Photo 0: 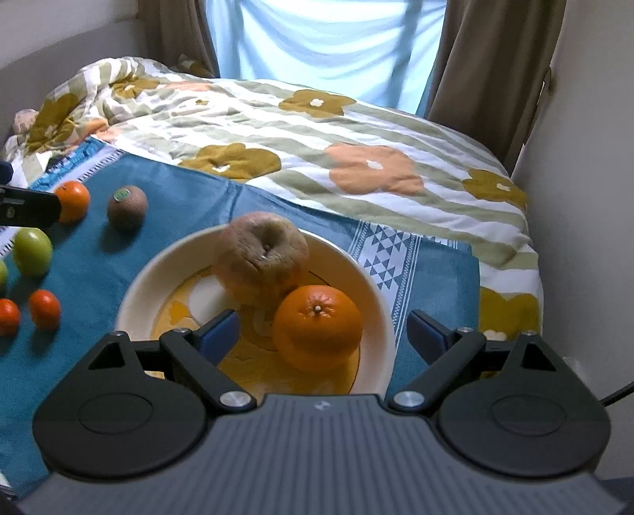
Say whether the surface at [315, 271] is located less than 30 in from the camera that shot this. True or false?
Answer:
true
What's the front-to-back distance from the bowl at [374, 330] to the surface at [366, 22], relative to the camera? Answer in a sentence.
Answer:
My estimate is 37.0 in.
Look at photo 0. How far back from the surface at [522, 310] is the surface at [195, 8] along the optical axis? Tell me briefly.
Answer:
Roughly 27.4 in.
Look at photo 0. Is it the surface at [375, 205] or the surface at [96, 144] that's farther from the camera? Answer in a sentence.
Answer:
The farther one is the surface at [375, 205].
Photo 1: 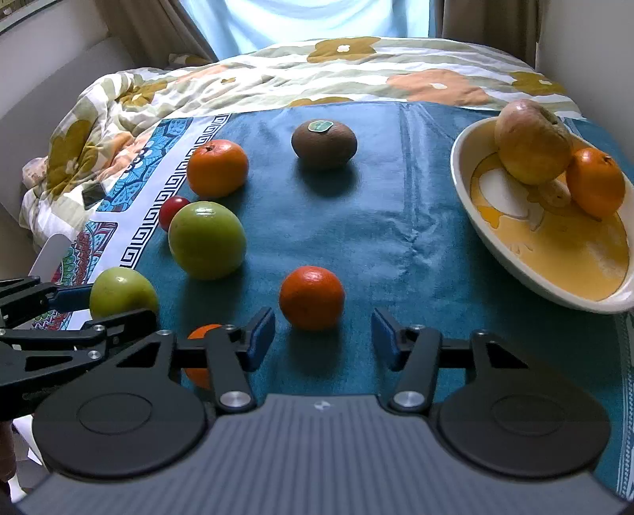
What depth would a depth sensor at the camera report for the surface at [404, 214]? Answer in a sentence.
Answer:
It's roughly 8.4 in from the lens.
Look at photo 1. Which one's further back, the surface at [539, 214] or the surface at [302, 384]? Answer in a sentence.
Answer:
I'd go with the surface at [539, 214].
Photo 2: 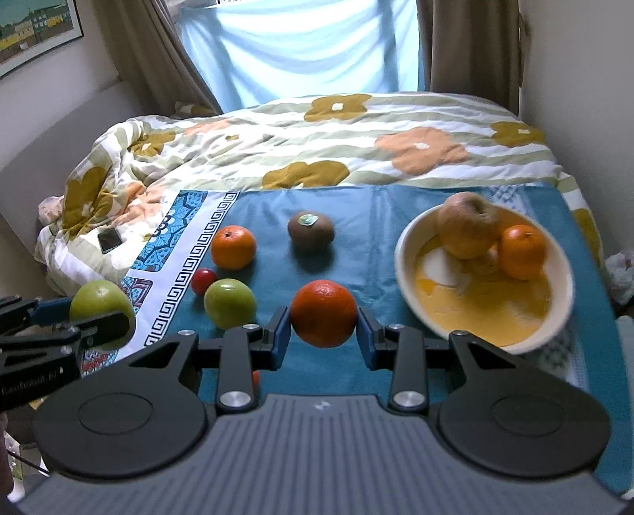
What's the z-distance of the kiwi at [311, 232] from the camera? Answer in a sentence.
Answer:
It's 13.5 in away.
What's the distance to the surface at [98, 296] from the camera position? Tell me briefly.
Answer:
Depth: 6.0 in.
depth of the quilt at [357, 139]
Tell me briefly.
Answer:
Close to 36.7 in.
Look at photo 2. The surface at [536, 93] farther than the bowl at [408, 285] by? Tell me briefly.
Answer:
26.1 in more distance.
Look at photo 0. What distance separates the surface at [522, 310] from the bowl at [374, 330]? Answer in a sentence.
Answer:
They're about 17.0 in apart.
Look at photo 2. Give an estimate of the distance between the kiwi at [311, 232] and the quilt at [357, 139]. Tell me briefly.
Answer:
Around 27.1 in, point to point.
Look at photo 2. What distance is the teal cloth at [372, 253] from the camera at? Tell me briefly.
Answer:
Depth: 13.6 in.
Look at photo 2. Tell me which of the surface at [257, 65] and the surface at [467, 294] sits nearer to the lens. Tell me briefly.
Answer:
the surface at [467, 294]
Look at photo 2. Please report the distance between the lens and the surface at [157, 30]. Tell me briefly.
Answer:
Depth: 44.8 in.
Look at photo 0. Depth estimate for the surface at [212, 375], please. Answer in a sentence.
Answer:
I'd say 2.6 in.
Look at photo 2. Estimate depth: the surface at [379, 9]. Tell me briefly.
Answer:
Roughly 45.0 in from the viewpoint.
